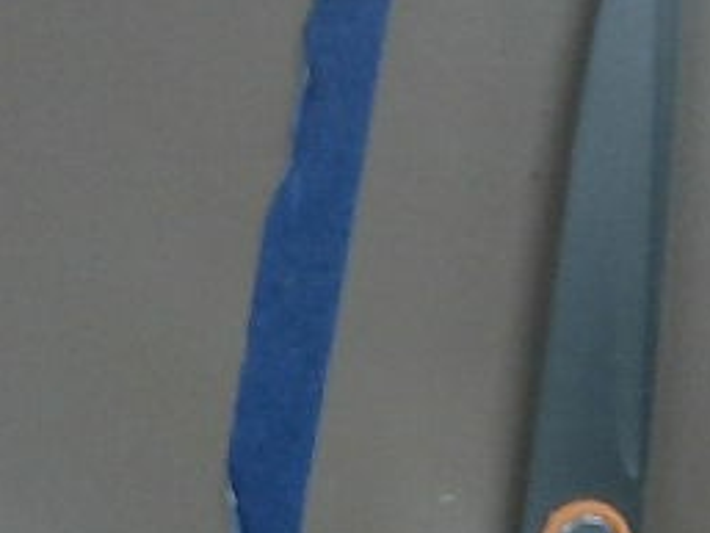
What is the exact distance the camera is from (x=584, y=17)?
0.481 ft

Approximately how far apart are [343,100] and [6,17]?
0.124 feet

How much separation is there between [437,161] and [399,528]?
0.144 feet

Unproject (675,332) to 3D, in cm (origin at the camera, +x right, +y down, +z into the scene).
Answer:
(3.8, 0.8, 15.0)

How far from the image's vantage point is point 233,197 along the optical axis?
148 mm

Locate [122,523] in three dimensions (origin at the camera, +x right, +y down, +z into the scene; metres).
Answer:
(-0.027, 0.030, 0.152)

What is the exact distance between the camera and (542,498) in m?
0.146

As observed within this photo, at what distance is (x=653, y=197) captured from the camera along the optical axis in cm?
14.6

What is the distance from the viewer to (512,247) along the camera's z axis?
0.489ft

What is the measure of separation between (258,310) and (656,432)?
0.162 feet

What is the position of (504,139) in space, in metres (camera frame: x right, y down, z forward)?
(0.017, -0.015, 0.148)

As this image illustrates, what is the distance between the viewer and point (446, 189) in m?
0.148

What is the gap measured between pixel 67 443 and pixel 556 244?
6.1cm

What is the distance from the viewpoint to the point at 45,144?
147 millimetres

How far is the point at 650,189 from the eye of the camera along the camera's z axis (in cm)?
14.6

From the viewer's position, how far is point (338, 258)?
5.87 inches
